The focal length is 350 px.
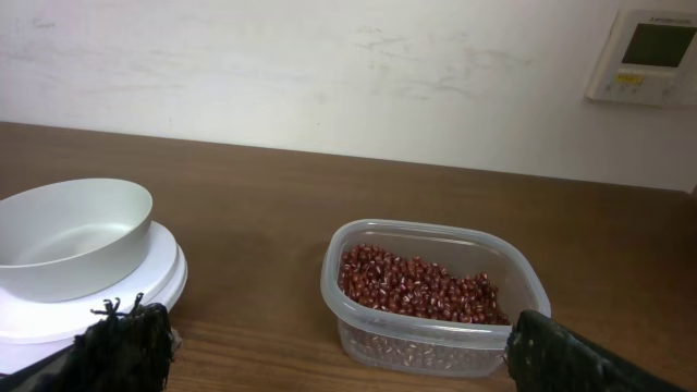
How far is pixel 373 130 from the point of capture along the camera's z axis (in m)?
0.603

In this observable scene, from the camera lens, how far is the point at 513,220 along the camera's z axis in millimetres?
484

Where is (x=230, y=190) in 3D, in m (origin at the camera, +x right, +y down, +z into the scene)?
(-0.161, -0.008, 0.495)

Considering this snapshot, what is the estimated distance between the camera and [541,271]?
39.2cm

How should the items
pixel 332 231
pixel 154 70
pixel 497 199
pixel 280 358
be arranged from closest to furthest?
pixel 280 358
pixel 332 231
pixel 497 199
pixel 154 70

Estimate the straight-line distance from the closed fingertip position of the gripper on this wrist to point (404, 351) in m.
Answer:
0.177

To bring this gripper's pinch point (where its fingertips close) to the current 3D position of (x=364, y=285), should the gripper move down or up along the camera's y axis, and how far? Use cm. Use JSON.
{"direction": "down", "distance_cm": 3.4}

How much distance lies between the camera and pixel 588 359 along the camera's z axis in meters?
0.067

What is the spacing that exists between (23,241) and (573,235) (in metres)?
0.589

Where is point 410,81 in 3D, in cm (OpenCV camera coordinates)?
(10.2, -18.1, 55.9)

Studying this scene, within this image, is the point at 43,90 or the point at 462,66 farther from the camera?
the point at 43,90

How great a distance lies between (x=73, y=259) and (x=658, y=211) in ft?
2.394

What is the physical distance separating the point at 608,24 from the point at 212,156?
0.626m

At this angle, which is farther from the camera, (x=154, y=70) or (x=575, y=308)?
(x=154, y=70)

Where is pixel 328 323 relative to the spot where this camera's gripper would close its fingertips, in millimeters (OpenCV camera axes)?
(-15, 77, 213)

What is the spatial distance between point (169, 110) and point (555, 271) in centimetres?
63.2

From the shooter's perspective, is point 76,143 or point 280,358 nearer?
point 280,358

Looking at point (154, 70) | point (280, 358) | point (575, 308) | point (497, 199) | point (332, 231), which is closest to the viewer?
point (280, 358)

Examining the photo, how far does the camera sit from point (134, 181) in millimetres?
495

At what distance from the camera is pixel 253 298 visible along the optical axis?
1.069ft

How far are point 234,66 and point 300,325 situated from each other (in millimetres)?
439

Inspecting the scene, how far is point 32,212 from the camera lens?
0.962 feet

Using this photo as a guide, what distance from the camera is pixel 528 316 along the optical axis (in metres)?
0.088

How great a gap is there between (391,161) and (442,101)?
13.0 cm

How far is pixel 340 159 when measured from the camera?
614 millimetres

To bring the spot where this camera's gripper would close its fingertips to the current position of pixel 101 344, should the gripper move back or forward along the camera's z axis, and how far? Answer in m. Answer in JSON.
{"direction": "back", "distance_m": 0.025}

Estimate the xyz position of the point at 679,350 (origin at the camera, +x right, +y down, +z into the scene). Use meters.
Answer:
(0.296, 0.137, 0.312)
